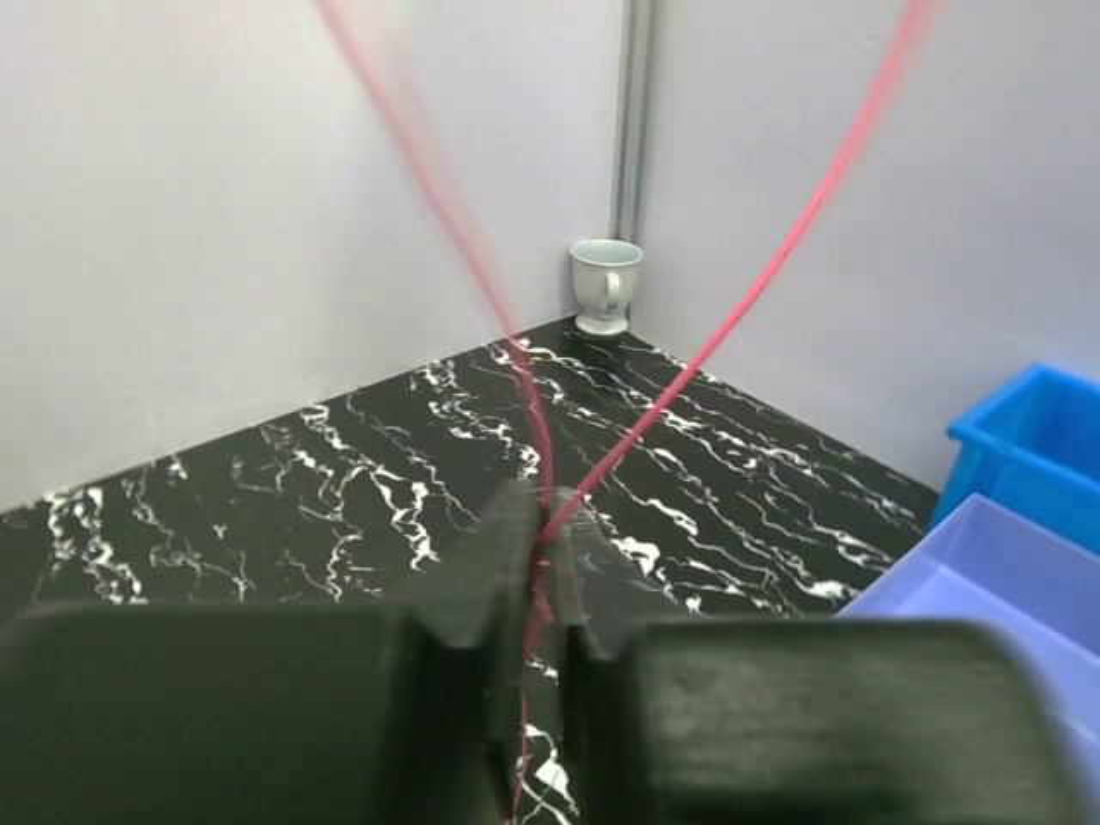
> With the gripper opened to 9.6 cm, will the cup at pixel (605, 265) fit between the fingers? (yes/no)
Yes.
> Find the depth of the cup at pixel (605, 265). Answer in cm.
76 cm.
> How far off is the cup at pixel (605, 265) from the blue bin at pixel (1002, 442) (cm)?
43 cm.
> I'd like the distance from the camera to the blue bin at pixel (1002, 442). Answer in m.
0.45 m.
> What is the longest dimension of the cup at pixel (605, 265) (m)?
0.12 m.
